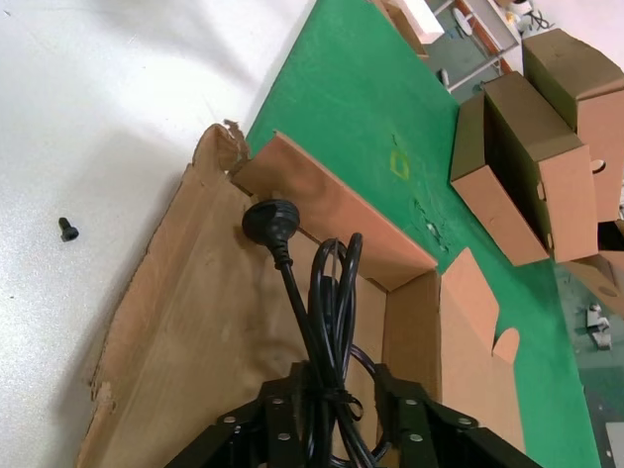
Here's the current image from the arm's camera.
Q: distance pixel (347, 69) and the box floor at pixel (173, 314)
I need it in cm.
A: 36.3 cm
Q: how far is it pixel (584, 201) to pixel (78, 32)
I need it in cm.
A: 52.6 cm
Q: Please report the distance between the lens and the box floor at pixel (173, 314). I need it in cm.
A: 21.4 cm
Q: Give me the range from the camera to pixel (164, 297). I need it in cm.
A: 20.7 cm
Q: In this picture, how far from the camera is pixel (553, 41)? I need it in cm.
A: 53.0 cm
